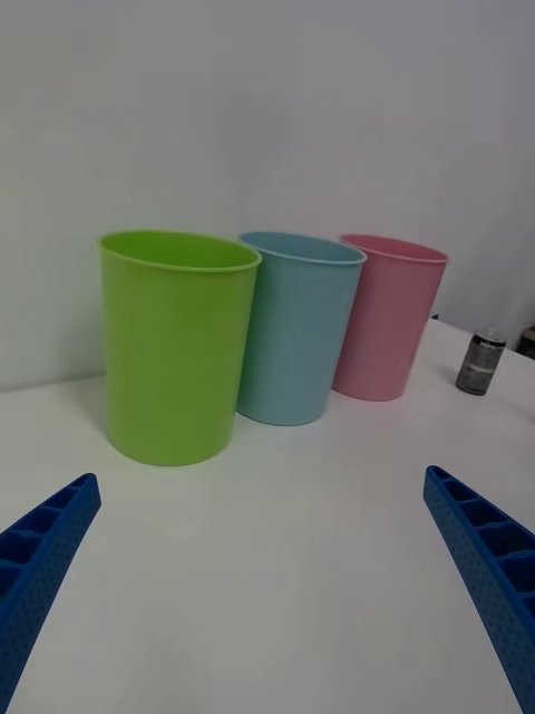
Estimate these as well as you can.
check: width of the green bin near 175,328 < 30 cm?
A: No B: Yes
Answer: B
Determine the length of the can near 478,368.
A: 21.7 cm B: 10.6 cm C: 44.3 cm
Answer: B
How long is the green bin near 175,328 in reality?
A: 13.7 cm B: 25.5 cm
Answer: B
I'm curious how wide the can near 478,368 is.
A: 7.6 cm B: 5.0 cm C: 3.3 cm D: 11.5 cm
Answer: B
